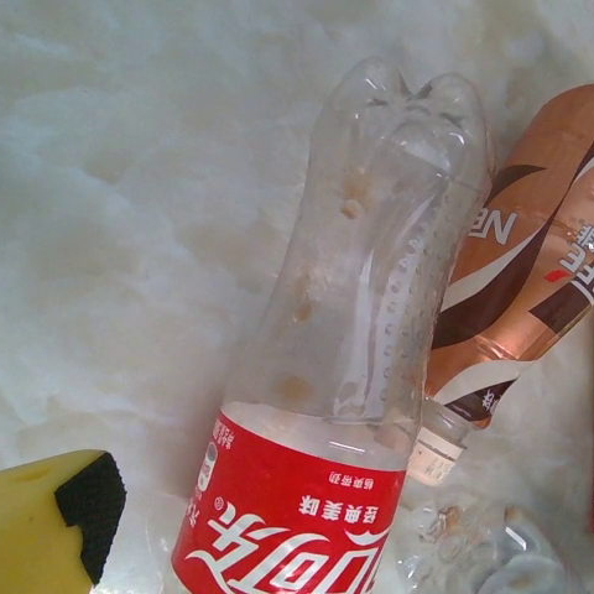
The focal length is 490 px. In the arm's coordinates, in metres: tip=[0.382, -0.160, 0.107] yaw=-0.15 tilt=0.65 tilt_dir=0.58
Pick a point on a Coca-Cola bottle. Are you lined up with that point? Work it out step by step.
Coca-Cola bottle: pixel (291, 514)
Going straight down, the gripper lands at: (287, 427)
Error right in the image ~ 0.000 m
Error up in the image ~ -0.022 m
Image right, in the arm's axes = (cos(yaw), sin(yaw)) = (cos(-0.15), sin(-0.15)) = (0.989, -0.149)
Image up, in the arm's axes = (-sin(yaw), cos(yaw)) = (0.149, 0.989)
Move = error right * image right + error up * image up = 0.000 * (0.989, -0.149) + (-0.022) * (0.149, 0.989) = (-0.003, -0.022) m
Goal = tip + move = (0.382, -0.160) + (-0.003, -0.022) = (0.379, -0.182) m
Length of the move = sqrt((-0.003)**2 + (-0.022)**2) = 0.022 m
Lined up (within 0.02 m)? 0.022 >= 0.02, so no
